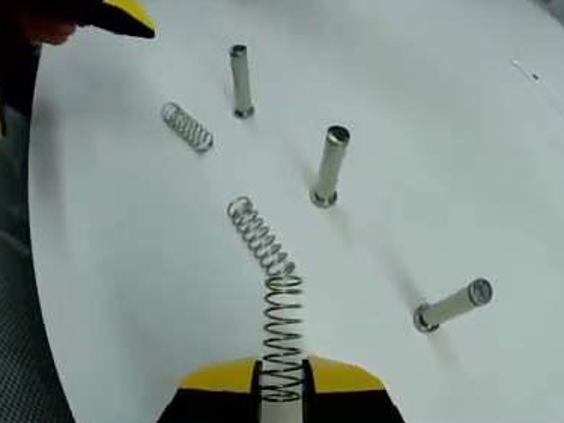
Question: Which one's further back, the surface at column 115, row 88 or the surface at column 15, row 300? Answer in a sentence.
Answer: Of the surface at column 115, row 88 and the surface at column 15, row 300, the one with the larger depth is the surface at column 115, row 88.

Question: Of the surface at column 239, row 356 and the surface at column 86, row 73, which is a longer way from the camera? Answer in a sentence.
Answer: In terms of distance to the camera, between the surface at column 239, row 356 and the surface at column 86, row 73 the larger belongs to the surface at column 86, row 73.

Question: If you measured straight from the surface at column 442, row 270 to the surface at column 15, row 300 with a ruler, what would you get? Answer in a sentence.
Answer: Going straight from the surface at column 442, row 270 to the surface at column 15, row 300 covers 0.304m.

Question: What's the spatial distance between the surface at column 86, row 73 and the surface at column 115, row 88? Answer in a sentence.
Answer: From the surface at column 86, row 73 to the surface at column 115, row 88 it is 0.069m.

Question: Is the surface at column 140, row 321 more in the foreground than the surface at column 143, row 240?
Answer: Yep.

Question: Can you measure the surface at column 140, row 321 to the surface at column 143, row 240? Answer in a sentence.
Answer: The surface at column 140, row 321 and the surface at column 143, row 240 sit about 0.052m from each other.

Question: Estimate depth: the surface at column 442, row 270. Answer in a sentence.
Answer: In camera coordinates, the surface at column 442, row 270 has a depth of 0.180m.

